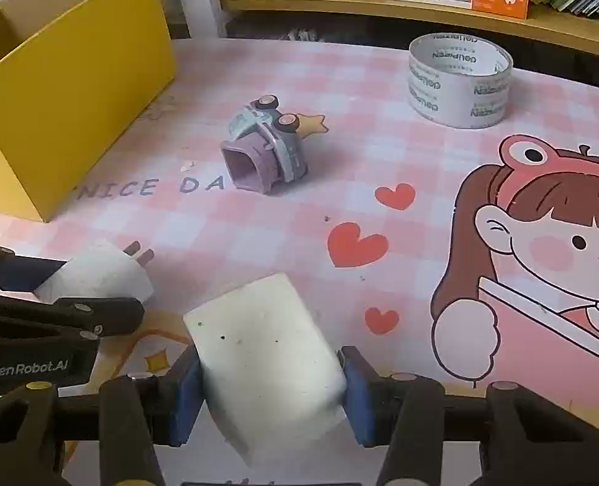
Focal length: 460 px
1. Estimate how far from the lens the spot at pixel 189,146 is. I need it in inches.
13.4 inches
2. Estimate how far from the lens the spot at pixel 417,78 is. I need it in inches.
12.7 inches
3. Estimate how far from the lens the spot at pixel 24,221 is. I need it in inches.
12.0 inches
